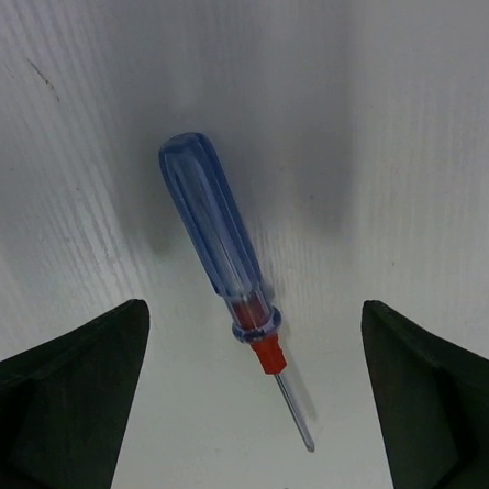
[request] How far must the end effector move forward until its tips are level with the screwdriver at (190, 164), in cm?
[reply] Estimated 2.9 cm.
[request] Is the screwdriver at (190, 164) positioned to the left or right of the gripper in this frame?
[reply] Easy: left.
